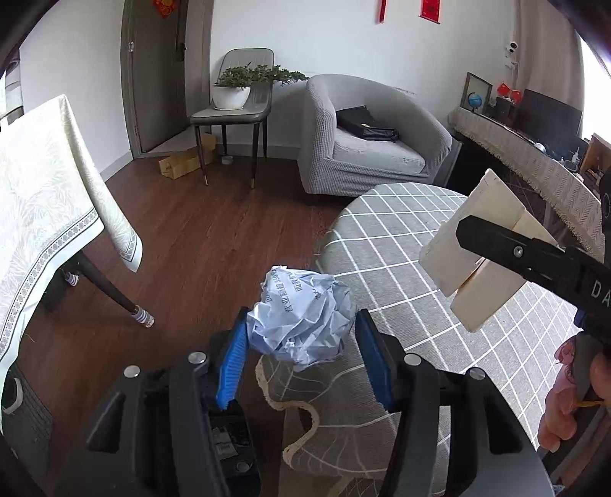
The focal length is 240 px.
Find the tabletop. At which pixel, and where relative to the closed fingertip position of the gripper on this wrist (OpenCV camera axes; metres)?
[420, 237], offset (0.142, -0.054, 0.128)

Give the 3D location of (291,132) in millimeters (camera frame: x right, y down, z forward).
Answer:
(-81, -821, 1450)

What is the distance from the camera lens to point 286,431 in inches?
19.01

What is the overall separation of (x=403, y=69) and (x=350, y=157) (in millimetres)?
899

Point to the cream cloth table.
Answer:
(50, 214)

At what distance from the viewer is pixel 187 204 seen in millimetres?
1139

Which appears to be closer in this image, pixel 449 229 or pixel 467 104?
pixel 449 229

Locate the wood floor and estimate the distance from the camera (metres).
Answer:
(199, 245), 0.932 metres

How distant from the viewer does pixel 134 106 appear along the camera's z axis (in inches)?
53.23

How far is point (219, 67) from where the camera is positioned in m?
1.125

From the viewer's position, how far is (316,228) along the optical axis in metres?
1.068

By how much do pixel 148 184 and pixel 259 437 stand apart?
155.5cm

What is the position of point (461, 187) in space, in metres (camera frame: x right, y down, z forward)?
(1.110, -0.457, 1.327)

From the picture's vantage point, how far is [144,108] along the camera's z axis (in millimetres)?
1478

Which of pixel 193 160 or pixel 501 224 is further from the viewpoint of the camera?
pixel 193 160

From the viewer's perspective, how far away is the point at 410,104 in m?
1.026

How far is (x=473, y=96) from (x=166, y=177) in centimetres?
220.4

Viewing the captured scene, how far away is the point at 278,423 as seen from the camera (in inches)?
19.67

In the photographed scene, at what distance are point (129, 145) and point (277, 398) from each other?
230.1 cm

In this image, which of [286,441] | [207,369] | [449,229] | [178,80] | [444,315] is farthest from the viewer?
[178,80]
